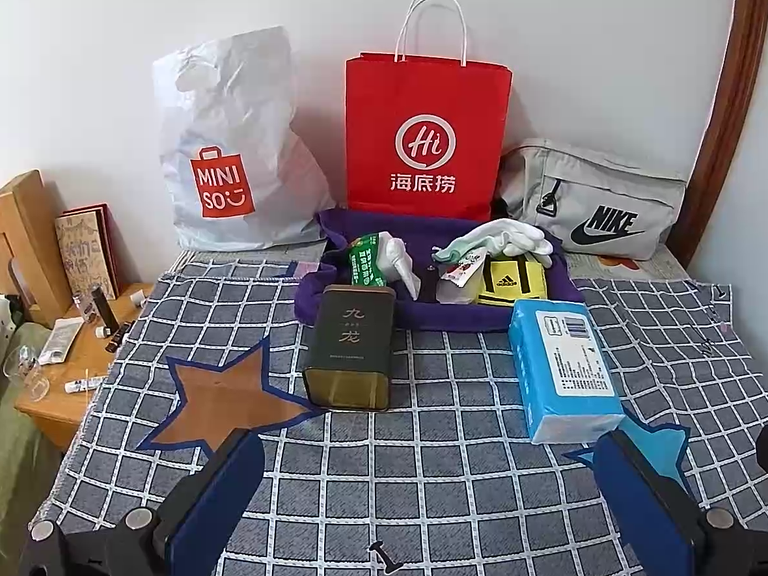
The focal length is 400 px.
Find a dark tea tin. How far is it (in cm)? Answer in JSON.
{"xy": [349, 345], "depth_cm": 36.4}
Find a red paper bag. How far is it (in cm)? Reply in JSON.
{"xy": [428, 134], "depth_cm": 52.3}
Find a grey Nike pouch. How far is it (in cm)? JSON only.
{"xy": [599, 206], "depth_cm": 59.0}
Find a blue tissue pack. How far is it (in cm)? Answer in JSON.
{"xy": [565, 368], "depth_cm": 37.5}
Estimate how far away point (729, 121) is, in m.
0.573
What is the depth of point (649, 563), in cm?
6.7
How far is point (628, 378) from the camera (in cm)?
44.6
